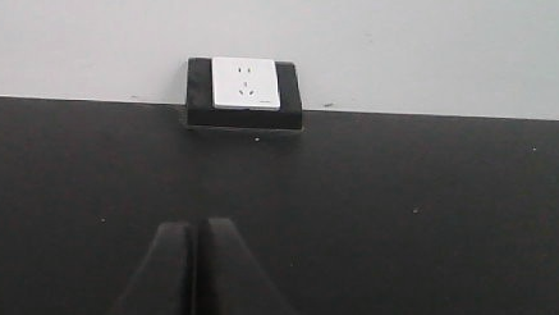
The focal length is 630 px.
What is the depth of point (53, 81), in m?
0.860
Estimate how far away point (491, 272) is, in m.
0.509
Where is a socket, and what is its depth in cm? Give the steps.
Position in the image: (246, 88)
Edge pixels: (212, 83), (276, 83)
Size in the image = 276 - 212 = 64 px
Actual size ~ 8.4 cm
Depth = focal length * actual size / size in the image = 630 * 8.4 / 64 = 82.7 cm
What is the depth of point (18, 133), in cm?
73.0
